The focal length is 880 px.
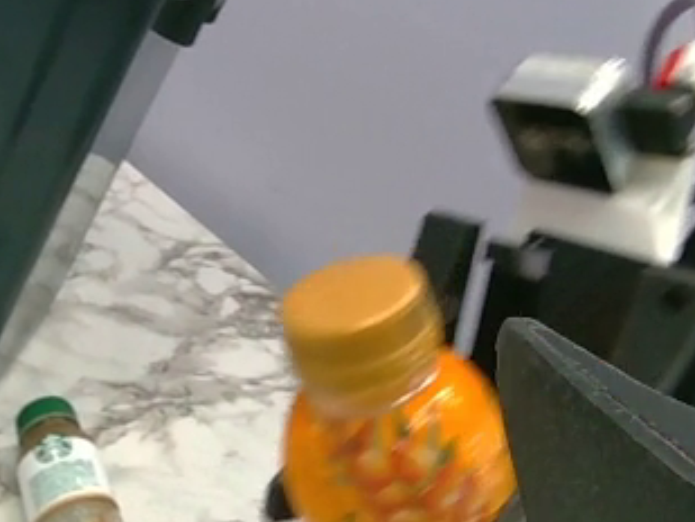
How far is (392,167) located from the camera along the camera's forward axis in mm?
899

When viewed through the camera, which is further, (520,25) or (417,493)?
(520,25)

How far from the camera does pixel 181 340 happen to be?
777 millimetres

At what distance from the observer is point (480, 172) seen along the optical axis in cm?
85.8

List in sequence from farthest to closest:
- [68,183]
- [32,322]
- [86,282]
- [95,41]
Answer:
1. [86,282]
2. [32,322]
3. [68,183]
4. [95,41]

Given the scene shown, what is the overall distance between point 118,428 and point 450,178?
0.407 metres

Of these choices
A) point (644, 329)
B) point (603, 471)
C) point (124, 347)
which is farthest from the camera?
point (124, 347)

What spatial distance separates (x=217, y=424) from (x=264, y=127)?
1.242 ft

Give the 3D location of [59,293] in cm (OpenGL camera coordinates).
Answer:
(-24.8, -2.8, -74.3)

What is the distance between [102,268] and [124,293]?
0.039m

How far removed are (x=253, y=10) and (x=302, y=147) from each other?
16.2cm

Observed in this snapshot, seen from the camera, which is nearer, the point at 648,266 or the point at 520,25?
the point at 648,266

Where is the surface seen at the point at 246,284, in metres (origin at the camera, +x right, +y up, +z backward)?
(-0.106, -0.024, -0.917)

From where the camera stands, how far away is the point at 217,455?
26.68 inches

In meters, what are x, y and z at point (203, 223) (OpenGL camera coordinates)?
(-0.169, 0.044, -1.021)

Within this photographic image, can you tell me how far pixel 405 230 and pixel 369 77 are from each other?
0.160 m

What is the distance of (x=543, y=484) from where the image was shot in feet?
0.423

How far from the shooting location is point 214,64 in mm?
985

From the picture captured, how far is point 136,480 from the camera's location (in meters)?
0.613

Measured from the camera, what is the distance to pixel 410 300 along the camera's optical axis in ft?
0.744

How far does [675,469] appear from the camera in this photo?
8.9 cm

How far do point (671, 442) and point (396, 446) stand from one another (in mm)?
138

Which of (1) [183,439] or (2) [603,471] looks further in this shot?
(1) [183,439]
